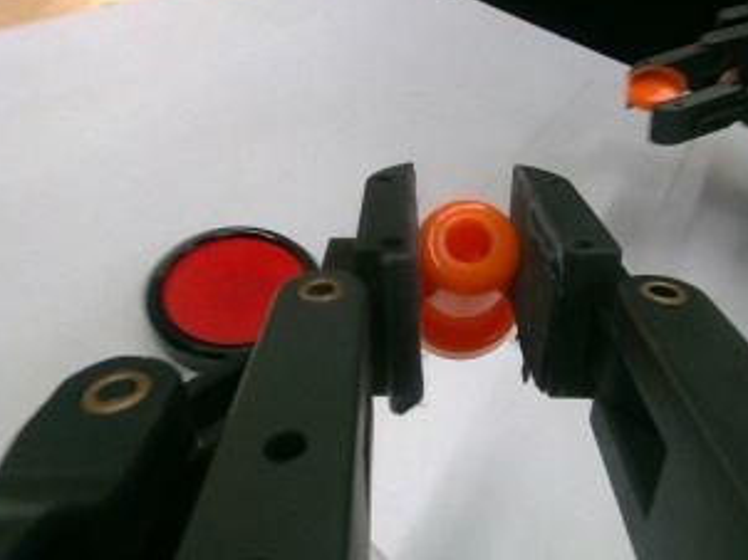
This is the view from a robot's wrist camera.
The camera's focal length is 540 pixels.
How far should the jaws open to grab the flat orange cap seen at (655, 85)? roughly 28 mm
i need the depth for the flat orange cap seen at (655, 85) roughly 264 mm
